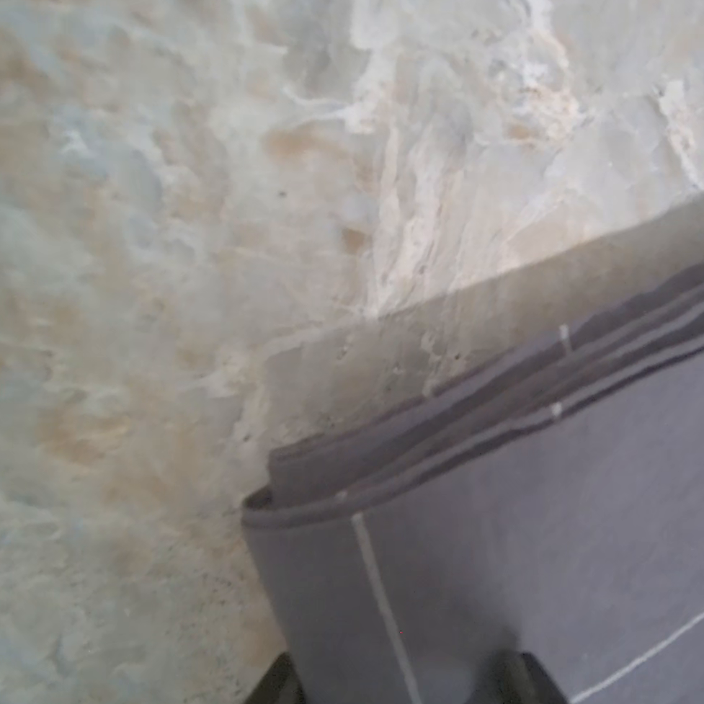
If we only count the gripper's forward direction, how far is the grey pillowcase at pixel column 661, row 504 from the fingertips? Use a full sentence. For the fingertips to be even with the grey pillowcase at pixel column 661, row 504, the arm must advance 0.02 metres.
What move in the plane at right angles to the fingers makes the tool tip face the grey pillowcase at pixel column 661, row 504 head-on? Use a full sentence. In the wrist camera view, aligning the jaws with the grey pillowcase at pixel column 661, row 504 takes a move of 0.06 metres right and 0.02 metres up.
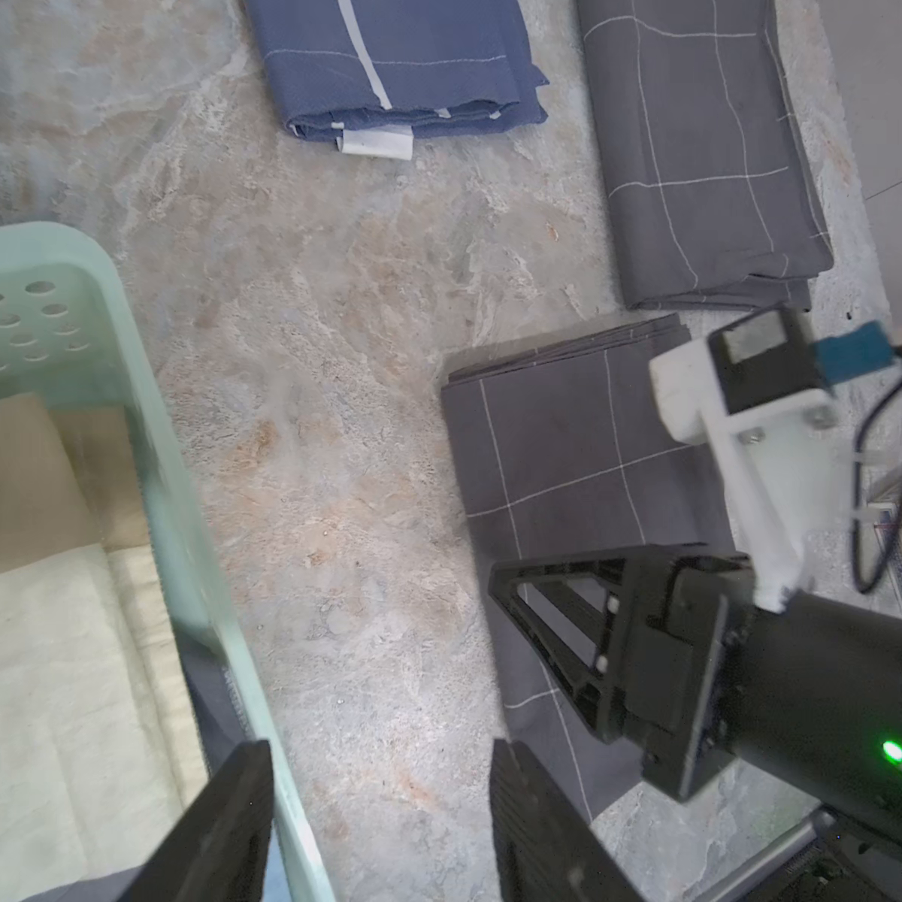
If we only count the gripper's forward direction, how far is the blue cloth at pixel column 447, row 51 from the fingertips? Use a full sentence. For the fingertips to be even with the blue cloth at pixel column 447, row 51, the arm must advance 0.28 metres.
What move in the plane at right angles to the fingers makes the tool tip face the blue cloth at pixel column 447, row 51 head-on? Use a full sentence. In the wrist camera view, aligning the jaws with the blue cloth at pixel column 447, row 51 takes a move of 0.03 metres right and 0.15 metres up.
